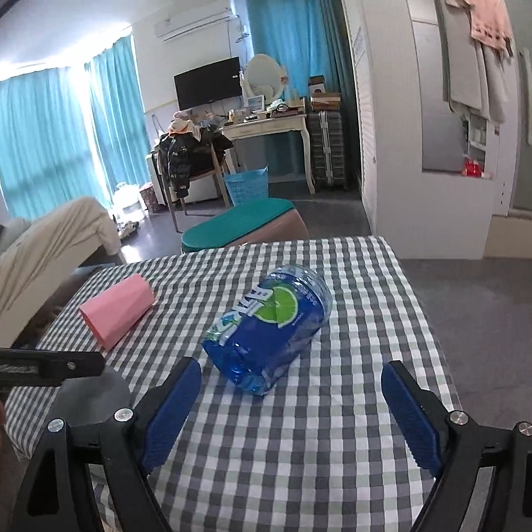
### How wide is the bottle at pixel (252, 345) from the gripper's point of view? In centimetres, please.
The bottle at pixel (252, 345): about 6.6 centimetres.

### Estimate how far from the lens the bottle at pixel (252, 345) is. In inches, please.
That's 7.6 inches.

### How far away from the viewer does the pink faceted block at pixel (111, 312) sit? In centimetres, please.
The camera is 27.1 centimetres from the pink faceted block at pixel (111, 312).

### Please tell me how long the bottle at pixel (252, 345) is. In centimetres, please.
It's 12.2 centimetres long.

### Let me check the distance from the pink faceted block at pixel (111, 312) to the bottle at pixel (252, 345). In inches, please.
Close to 8.2 inches.

